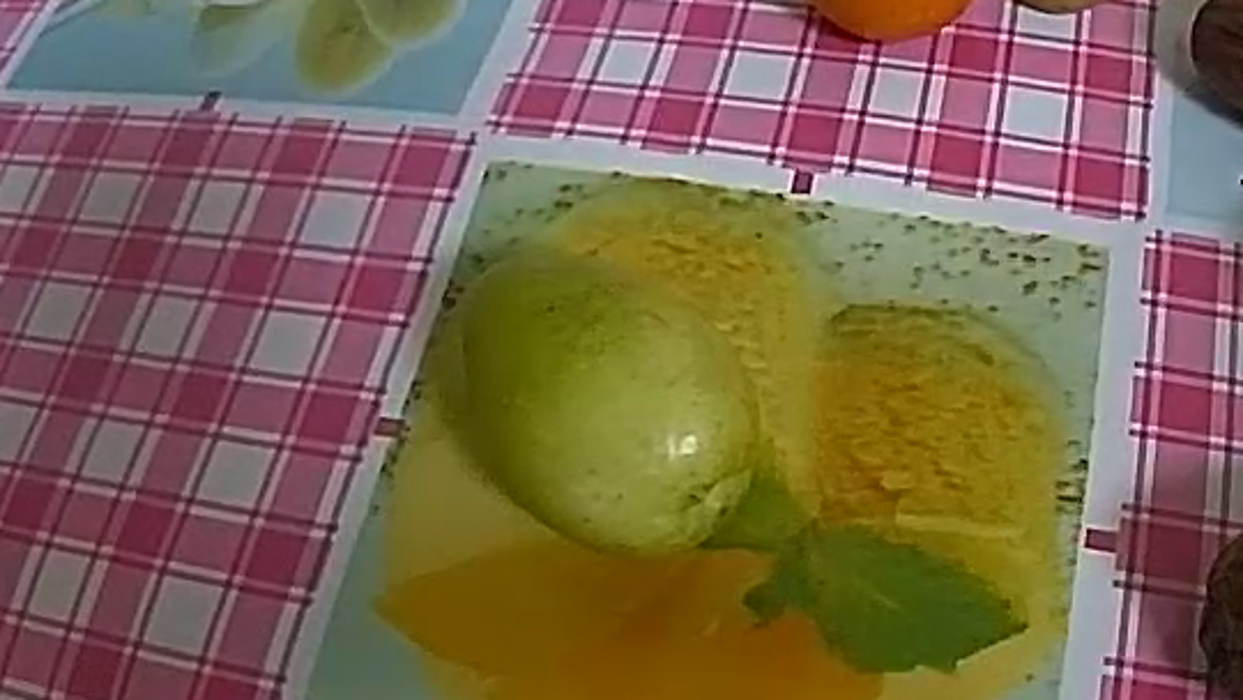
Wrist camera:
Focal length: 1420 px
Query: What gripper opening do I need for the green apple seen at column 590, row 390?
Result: 3.7 cm
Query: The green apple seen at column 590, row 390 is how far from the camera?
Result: 19.6 cm
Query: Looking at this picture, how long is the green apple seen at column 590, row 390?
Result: 5.2 cm
